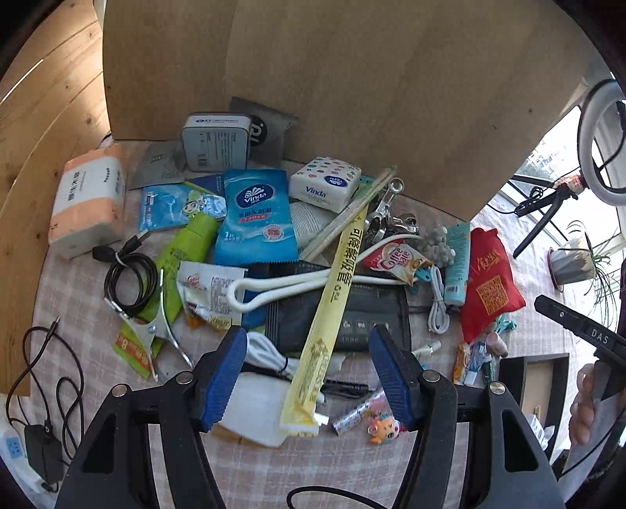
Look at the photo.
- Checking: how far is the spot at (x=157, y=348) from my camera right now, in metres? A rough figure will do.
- 0.16 metres or so.
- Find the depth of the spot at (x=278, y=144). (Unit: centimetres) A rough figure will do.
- Roughly 22 centimetres.
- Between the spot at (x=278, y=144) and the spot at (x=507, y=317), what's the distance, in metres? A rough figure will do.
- Around 0.40 metres.
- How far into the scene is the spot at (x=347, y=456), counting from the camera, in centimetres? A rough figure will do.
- It's about 17 centimetres away.
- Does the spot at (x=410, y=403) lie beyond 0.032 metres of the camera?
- Yes
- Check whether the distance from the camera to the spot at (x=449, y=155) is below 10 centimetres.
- No
